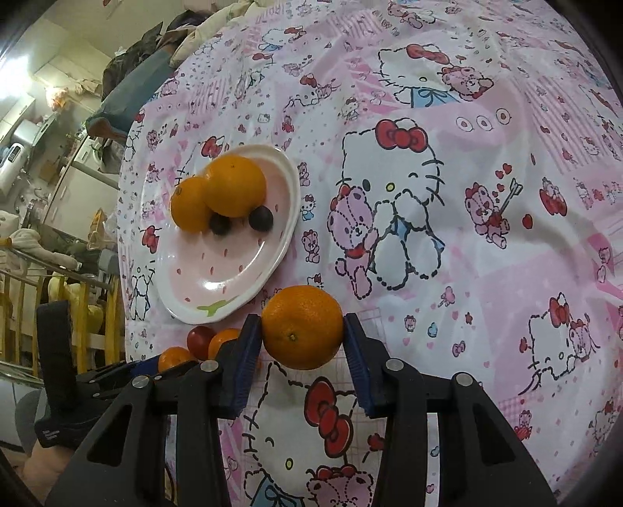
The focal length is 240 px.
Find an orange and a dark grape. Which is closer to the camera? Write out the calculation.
Orange: at (301, 319), depth ≈ 10.6 cm
Dark grape: at (260, 218), depth ≈ 21.2 cm
Depths: 10.6 < 21.2
Answer: orange
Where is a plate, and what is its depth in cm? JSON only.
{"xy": [206, 275], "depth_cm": 24.1}
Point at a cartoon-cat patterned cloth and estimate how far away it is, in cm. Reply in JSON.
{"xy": [453, 139], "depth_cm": 14.0}
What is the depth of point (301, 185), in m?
0.208
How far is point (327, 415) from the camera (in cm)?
13.7
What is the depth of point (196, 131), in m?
0.349
